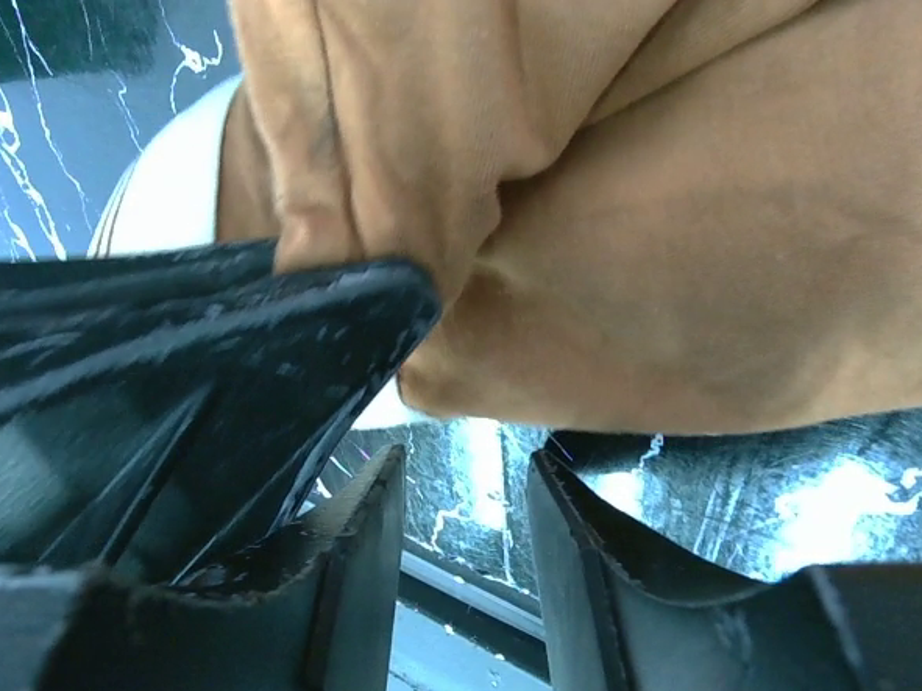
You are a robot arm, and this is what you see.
**Question:** Robot, is the underwear under 18 centimetres from your finger tips?
**Answer:** Yes

